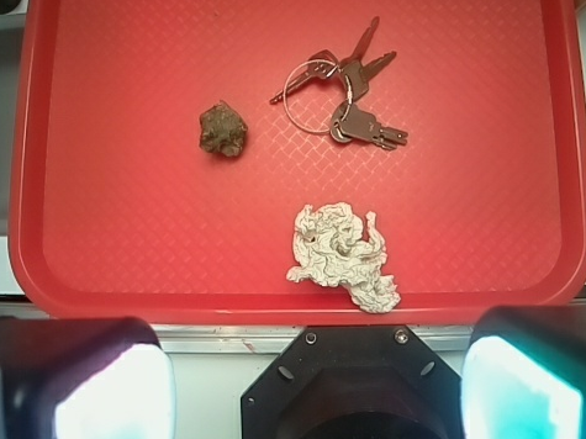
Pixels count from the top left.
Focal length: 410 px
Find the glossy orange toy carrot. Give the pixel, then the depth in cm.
not visible
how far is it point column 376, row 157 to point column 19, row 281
~27.0 centimetres
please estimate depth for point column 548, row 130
~28.6 centimetres
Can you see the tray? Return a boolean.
true
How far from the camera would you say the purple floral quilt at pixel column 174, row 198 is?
no purple floral quilt in this image
